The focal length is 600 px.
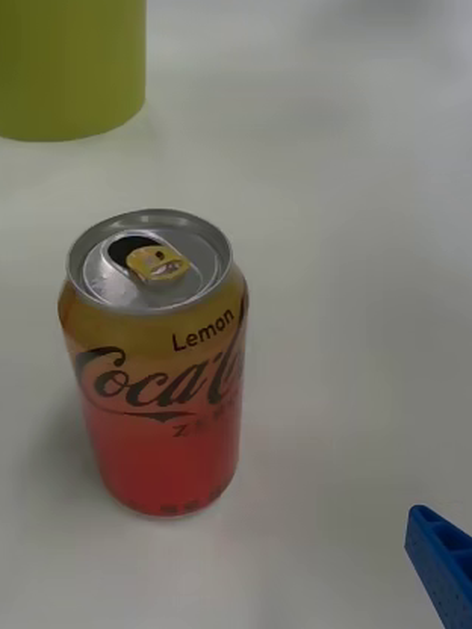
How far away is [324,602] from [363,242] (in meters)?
0.246

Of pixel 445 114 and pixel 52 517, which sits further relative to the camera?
pixel 445 114

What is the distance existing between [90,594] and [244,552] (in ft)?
0.217

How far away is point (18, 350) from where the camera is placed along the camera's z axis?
33.0cm

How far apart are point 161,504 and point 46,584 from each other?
5.7cm

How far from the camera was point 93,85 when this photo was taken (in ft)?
1.610

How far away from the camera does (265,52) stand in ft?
2.157

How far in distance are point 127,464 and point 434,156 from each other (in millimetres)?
386

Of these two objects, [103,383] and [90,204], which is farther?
[90,204]

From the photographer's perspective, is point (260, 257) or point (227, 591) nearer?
point (227, 591)

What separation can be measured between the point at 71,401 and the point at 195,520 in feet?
0.310

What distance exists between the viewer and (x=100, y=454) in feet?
0.768

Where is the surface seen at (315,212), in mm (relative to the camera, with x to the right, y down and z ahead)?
(56, -72, 435)

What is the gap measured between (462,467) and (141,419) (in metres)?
0.164

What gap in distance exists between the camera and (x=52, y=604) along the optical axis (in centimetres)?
22.7

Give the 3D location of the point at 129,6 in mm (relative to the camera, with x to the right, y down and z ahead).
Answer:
(-85, -242, 478)

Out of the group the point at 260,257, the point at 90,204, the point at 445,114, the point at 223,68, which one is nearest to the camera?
the point at 260,257

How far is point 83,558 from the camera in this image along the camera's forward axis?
24.1 cm

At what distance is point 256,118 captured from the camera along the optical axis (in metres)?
0.543

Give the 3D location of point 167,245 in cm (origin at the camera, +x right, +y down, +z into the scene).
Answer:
(-2.3, -2.3, 20.1)

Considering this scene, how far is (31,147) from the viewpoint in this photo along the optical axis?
0.504m

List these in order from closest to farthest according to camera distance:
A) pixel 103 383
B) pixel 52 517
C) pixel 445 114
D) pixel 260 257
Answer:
1. pixel 103 383
2. pixel 52 517
3. pixel 260 257
4. pixel 445 114

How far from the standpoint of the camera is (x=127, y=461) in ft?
0.730
